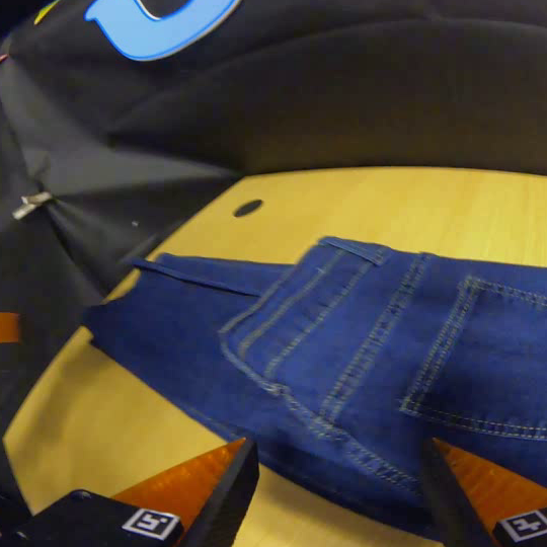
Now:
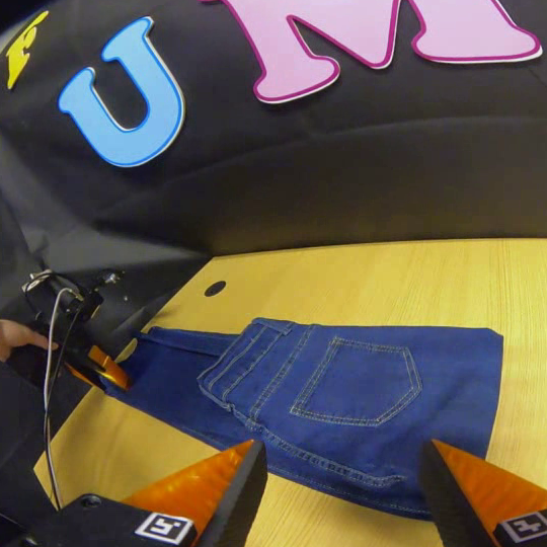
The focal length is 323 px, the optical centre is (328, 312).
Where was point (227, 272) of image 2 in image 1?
[265, 191]
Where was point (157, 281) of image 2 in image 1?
[174, 202]
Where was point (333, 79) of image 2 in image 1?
out of view
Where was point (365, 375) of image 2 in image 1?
[530, 345]
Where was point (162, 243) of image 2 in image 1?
[184, 159]
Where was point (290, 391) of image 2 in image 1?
[398, 364]
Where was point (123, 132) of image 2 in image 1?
[156, 21]
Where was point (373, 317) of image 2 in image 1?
[503, 258]
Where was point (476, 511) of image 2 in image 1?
on the gripper
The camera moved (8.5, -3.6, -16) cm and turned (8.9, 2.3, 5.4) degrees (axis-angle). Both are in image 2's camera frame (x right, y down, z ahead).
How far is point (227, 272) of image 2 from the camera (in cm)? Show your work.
Match in image 1: (265, 191)
Lens distortion: too large to triangulate
Depth ~ 70.0 cm
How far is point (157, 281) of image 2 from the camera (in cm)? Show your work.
Match in image 1: (174, 202)
Lens distortion: too large to triangulate
Depth ~ 79.3 cm
